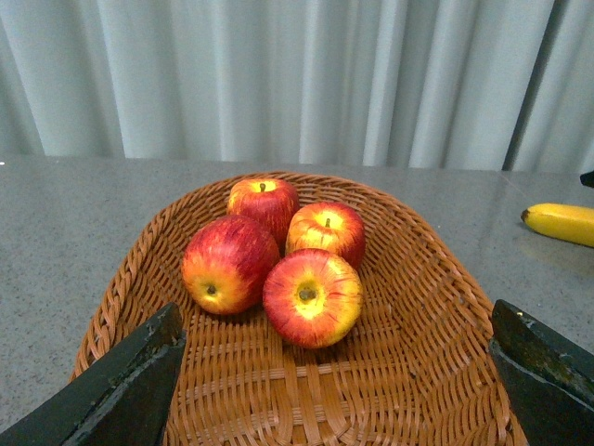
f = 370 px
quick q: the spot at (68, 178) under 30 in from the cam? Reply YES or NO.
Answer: YES
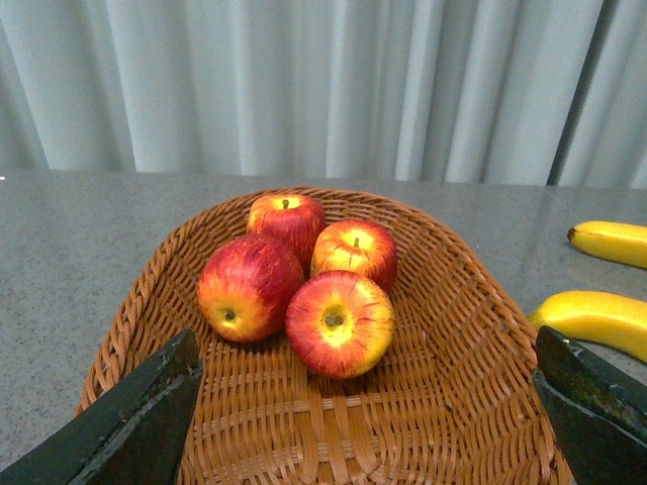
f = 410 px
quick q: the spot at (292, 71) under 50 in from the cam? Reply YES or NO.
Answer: YES
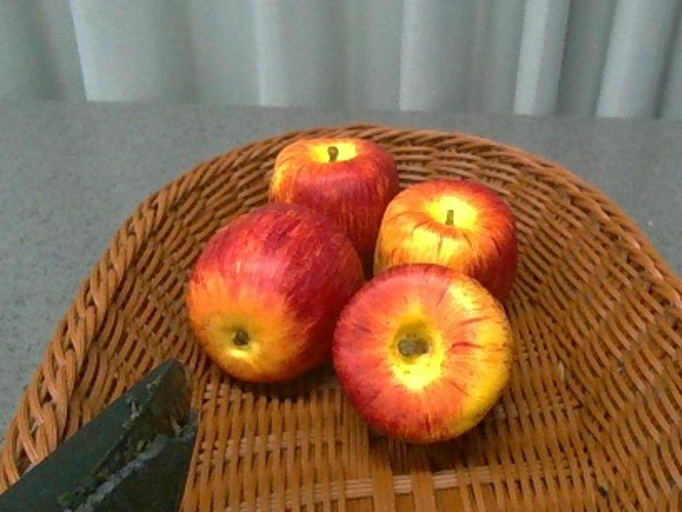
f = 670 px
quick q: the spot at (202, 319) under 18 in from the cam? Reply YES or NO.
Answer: YES
